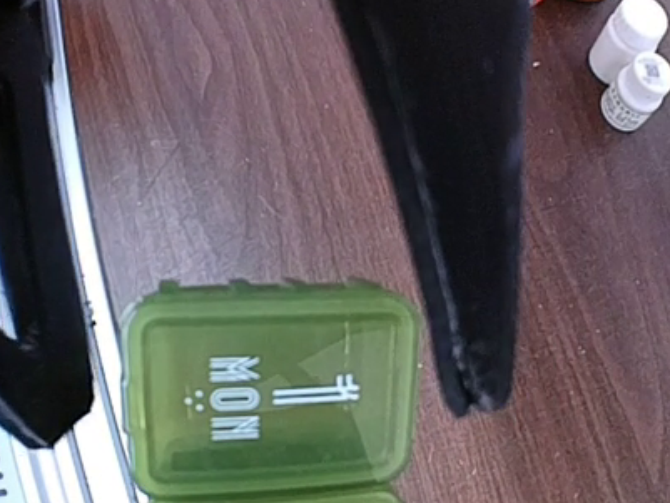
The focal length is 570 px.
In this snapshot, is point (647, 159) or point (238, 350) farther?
point (647, 159)

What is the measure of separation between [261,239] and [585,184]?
0.189m

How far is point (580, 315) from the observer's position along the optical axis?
291mm

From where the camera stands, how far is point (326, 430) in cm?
7.1

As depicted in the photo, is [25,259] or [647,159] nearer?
[25,259]

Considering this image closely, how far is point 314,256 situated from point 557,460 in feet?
0.568

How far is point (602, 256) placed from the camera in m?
0.297

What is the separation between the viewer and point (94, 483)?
284 millimetres

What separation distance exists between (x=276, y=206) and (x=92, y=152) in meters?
0.125

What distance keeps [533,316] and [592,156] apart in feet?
0.336

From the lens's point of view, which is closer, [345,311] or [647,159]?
[345,311]

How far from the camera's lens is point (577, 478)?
0.895ft

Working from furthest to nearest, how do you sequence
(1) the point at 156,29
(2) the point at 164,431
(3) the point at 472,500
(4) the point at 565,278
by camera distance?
(1) the point at 156,29 > (4) the point at 565,278 > (3) the point at 472,500 > (2) the point at 164,431

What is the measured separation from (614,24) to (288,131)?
20.1 centimetres

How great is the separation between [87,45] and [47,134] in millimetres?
311

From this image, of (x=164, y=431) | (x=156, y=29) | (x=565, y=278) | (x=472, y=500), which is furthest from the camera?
(x=156, y=29)

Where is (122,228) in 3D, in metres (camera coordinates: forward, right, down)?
(0.318, -0.124, -0.015)

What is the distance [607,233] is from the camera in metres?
0.300

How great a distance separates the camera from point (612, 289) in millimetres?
293

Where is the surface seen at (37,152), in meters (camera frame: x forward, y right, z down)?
(0.085, -0.049, -0.017)

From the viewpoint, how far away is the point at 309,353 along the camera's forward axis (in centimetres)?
7.0

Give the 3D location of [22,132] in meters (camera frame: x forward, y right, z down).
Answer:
(0.083, -0.051, -0.020)

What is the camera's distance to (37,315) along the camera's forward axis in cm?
7.8
